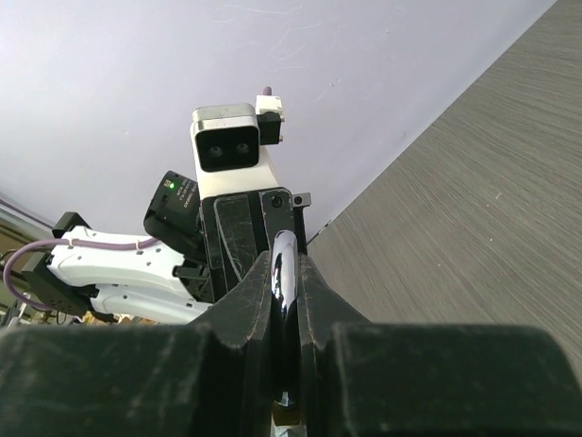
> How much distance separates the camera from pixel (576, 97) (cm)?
about 46.9 cm
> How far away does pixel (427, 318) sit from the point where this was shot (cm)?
about 46.4 cm
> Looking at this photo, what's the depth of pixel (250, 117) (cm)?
about 24.3 cm
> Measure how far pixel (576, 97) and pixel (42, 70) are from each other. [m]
about 0.798 m
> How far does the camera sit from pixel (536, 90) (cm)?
about 52.8 cm
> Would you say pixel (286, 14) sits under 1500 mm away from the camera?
yes
